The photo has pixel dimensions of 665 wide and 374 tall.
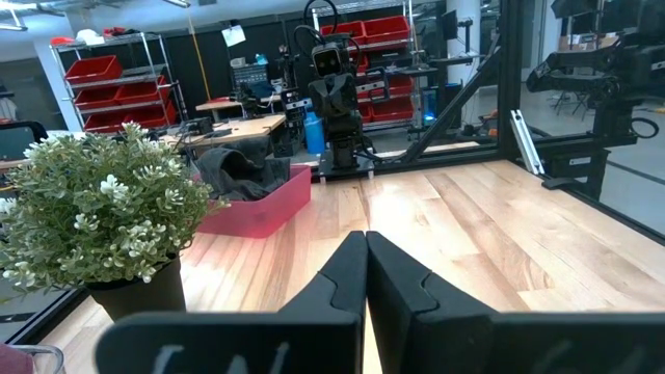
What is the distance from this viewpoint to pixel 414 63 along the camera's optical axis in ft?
14.77

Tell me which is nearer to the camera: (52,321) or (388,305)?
(388,305)

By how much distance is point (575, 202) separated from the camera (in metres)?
0.53

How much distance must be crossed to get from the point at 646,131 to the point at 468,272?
675 millimetres

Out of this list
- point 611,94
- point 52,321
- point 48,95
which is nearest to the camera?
point 52,321

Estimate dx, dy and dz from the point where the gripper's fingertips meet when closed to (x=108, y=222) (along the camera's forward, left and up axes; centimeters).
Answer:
(16.7, 19.8, -0.8)

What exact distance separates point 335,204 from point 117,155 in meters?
0.39

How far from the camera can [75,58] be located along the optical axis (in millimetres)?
4446

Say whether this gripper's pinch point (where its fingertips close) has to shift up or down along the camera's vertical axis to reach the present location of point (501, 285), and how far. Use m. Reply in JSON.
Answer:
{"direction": "down", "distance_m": 0.084}

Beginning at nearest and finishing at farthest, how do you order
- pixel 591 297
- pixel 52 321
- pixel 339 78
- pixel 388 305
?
pixel 388 305, pixel 591 297, pixel 52 321, pixel 339 78

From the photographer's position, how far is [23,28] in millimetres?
4164

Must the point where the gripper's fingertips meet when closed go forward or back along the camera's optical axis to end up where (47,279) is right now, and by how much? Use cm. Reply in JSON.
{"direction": "forward", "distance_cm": 16.1}

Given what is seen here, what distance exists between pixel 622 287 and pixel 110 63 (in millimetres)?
5588

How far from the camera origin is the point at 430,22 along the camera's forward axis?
4.18 m

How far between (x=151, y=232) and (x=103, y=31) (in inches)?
215.43

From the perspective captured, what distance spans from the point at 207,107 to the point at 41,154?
455.7cm

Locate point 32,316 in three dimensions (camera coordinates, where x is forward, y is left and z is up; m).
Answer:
(0.399, 0.363, -0.151)

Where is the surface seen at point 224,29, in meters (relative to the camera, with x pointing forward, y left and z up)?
(4.523, 1.493, 2.175)

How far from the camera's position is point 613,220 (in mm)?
459

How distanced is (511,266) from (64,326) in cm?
53.0

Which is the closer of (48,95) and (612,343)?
(612,343)

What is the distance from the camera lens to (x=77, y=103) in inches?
176.07

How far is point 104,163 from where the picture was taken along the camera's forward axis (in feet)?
0.96

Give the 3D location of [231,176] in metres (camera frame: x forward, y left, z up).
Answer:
(0.603, 0.187, 0.025)

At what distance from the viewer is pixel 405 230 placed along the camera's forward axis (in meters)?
0.51

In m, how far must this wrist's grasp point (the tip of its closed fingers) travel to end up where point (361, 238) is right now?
0.01
